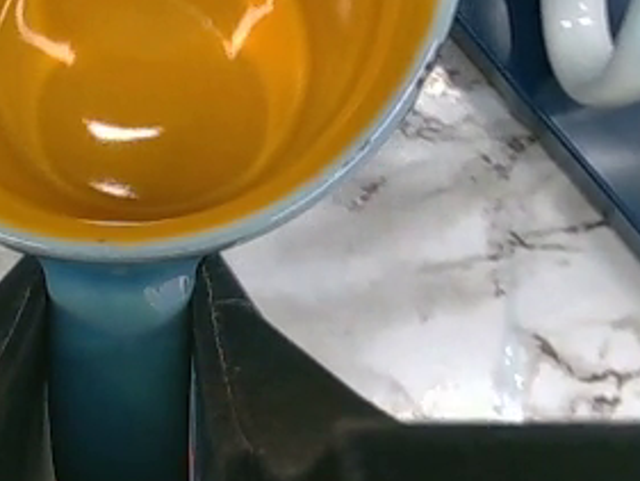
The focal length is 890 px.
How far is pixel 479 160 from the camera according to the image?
248 millimetres

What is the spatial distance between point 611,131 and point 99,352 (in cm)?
17.4

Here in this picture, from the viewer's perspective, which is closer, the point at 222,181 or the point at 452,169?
the point at 222,181

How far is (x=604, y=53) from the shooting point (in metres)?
0.217

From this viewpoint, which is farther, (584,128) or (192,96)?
(584,128)

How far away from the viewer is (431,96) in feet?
0.800

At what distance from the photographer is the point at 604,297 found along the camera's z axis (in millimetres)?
257

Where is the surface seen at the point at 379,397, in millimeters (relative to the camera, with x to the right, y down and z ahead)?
(15, 42, 250)

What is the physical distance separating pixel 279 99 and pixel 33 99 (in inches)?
1.64

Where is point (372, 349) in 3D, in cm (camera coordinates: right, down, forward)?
(1.3, 2.9, 24.8)

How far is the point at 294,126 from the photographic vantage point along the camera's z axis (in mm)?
147

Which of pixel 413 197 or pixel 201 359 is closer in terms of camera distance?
pixel 201 359

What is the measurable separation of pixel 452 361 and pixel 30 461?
0.528 ft

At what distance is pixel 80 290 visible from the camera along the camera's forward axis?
11.6 cm

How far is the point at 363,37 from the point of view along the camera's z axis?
13.0 centimetres

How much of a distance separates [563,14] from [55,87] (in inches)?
5.16

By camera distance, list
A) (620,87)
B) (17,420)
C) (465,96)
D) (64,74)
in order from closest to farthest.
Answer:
(17,420) → (64,74) → (620,87) → (465,96)

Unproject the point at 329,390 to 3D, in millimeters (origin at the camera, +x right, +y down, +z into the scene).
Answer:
(1, 14, 90)

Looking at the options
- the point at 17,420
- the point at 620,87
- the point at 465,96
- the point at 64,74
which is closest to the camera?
the point at 17,420

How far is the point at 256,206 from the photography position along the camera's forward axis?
105mm

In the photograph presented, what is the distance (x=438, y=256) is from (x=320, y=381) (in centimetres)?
15.9

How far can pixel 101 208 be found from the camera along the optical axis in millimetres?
142

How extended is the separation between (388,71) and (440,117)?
0.133 meters
